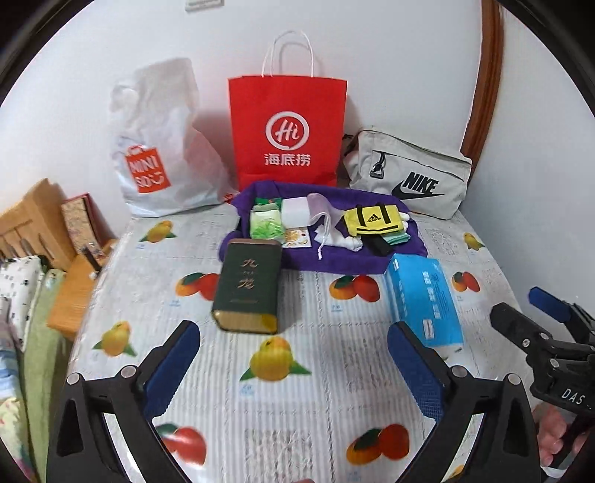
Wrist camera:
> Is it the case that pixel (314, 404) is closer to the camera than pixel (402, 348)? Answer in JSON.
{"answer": false}
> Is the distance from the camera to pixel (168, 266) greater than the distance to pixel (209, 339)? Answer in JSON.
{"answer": true}
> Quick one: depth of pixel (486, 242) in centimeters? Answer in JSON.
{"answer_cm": 55.4}
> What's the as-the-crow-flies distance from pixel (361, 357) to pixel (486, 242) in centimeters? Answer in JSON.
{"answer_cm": 63.9}
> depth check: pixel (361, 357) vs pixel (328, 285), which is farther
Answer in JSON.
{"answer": "pixel (328, 285)"}
